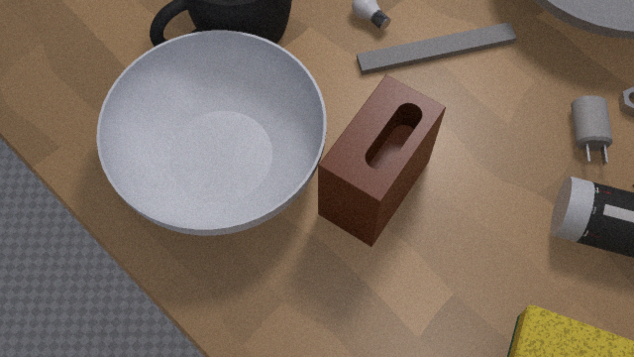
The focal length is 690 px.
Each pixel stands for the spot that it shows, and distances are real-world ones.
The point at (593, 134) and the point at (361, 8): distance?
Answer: Roughly 20.2 cm
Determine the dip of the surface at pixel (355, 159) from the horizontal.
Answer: Roughly 0 degrees
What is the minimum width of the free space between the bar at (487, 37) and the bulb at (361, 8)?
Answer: Roughly 1.7 cm
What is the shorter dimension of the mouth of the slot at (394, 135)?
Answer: Roughly 1.7 cm
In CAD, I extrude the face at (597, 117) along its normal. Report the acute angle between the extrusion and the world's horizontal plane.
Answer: Roughly 88 degrees
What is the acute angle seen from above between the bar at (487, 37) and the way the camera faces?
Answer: Roughly 76 degrees
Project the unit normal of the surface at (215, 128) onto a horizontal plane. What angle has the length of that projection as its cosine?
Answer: Roughly 90 degrees
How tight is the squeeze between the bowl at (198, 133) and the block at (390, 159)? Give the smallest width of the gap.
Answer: Roughly 0.8 cm
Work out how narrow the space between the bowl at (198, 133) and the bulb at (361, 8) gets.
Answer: Roughly 9.0 cm
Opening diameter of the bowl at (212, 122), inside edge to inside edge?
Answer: Roughly 15.1 cm
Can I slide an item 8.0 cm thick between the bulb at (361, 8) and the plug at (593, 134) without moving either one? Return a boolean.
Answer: True
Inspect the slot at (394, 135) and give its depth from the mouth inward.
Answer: Roughly 2.8 cm
